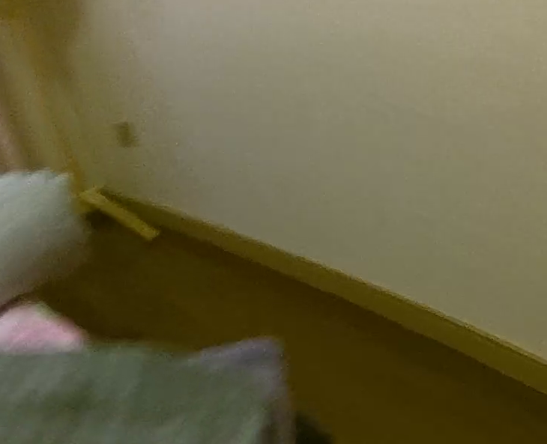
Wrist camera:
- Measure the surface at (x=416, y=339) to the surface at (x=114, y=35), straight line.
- 115.9 centimetres
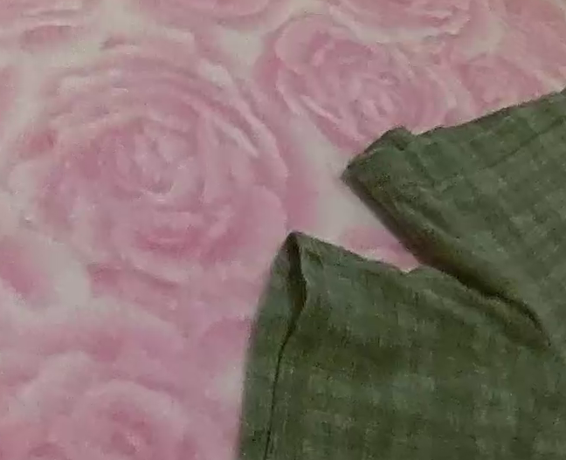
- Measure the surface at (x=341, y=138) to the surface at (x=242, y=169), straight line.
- 5.8 centimetres
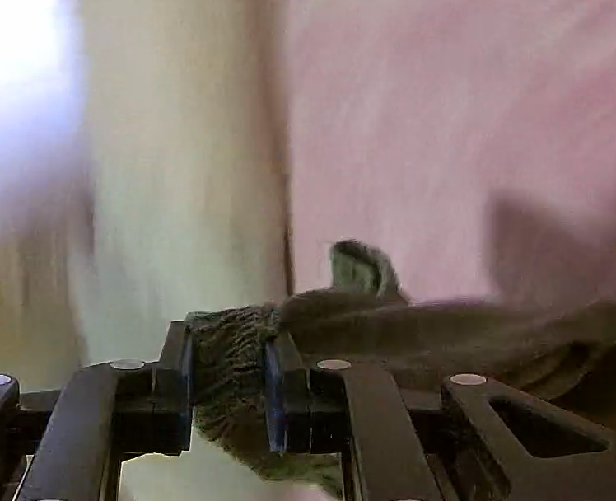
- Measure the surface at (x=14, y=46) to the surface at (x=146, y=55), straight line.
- 110.9 centimetres
